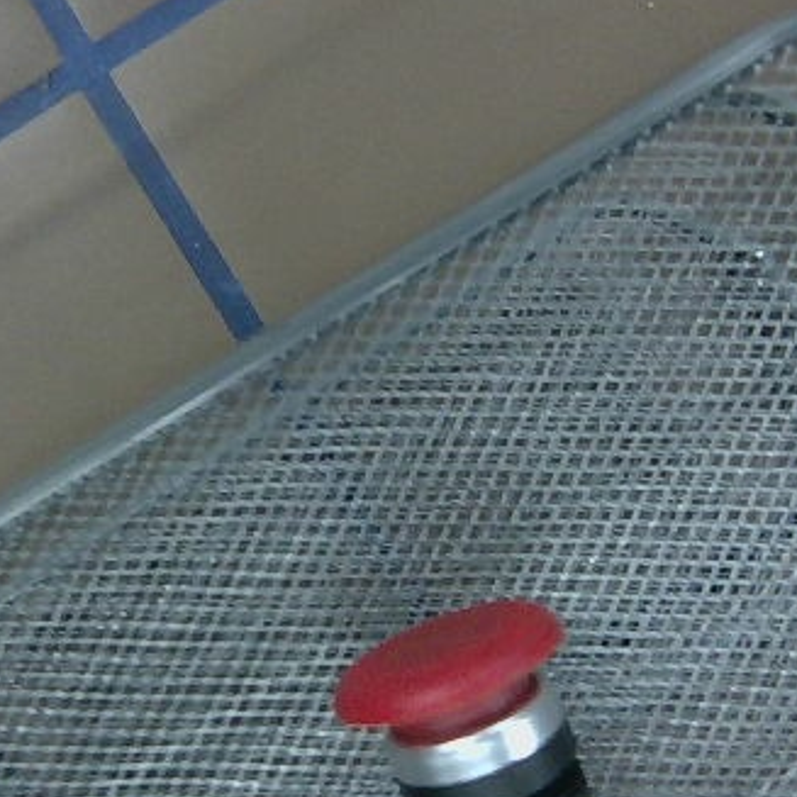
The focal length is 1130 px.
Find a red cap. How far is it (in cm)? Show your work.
Location: (449, 676)
Edge pixels: (342, 719), (562, 631)
Size in the image = √((562 − 342)² + (719 − 631)²) = 237 px
True size ≈ 5.3 cm
Depth = focal length × true size / size in the image = 1130 × 5.3 / 237 = 25.3 cm
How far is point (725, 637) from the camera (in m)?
0.335
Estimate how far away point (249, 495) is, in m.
0.346
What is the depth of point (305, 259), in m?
0.352
